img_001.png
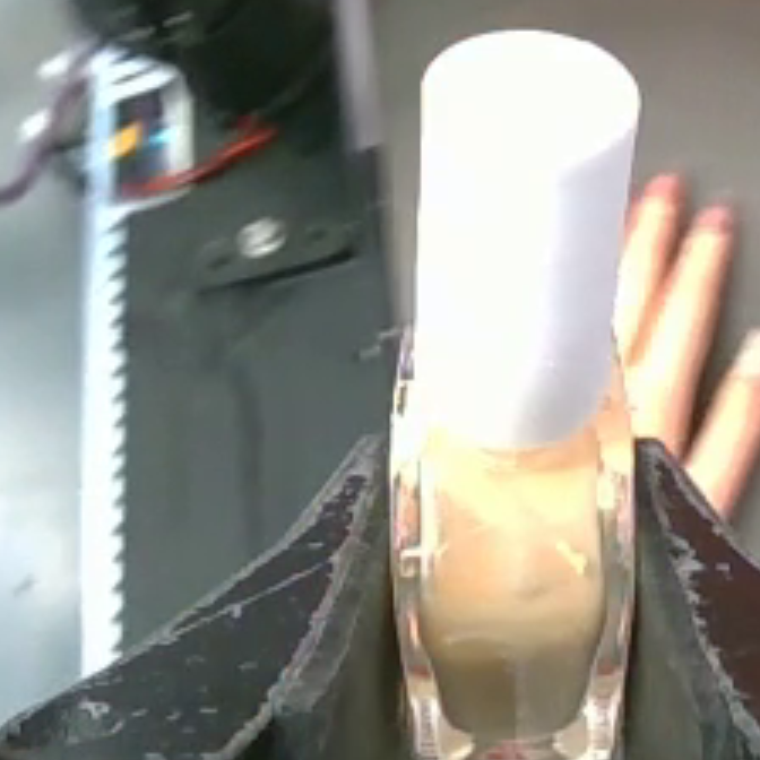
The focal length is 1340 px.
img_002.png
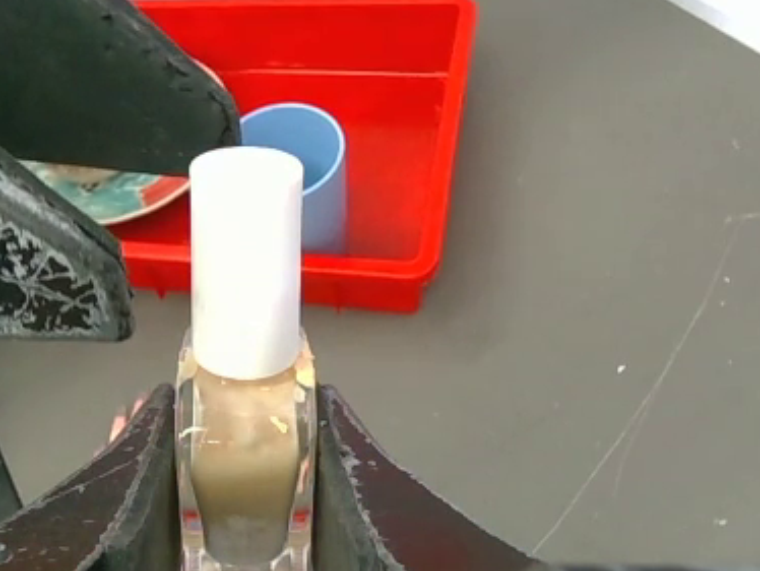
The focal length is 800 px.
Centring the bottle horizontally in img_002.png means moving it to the right.
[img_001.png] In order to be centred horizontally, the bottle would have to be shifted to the left.
